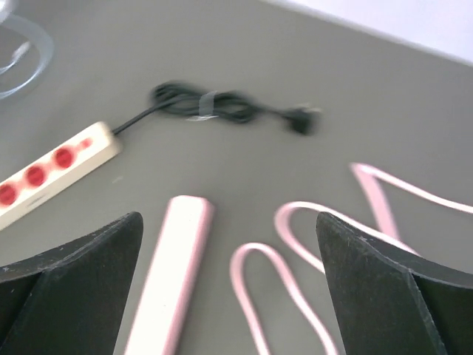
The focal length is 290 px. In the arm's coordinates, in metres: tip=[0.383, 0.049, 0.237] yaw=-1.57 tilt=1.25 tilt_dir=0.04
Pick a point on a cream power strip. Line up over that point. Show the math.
Cream power strip: pixel (81, 154)
Going straight down, the gripper lands at: (248, 263)
Error right in the picture ≈ -0.226 m
Error up in the picture ≈ 0.141 m
Picture right, in the arm's axes = (cos(yaw), sin(yaw)) = (cos(-1.57), sin(-1.57)) = (0.001, -1.000)
Picture up, in the arm's axes = (-sin(yaw), cos(yaw)) = (1.000, 0.001)
Move = error right × picture right + error up × picture up = -0.226 × (0.001, -1.000) + 0.141 × (1.000, 0.001) = (0.141, 0.226) m
New position = tip + move = (0.383, 0.049) + (0.141, 0.226) = (0.524, 0.275) m
Distance to move = √(0.141² + 0.226²) = 0.266 m
Already lined up (within 0.02 m)? 0.266 ≥ 0.02, so no
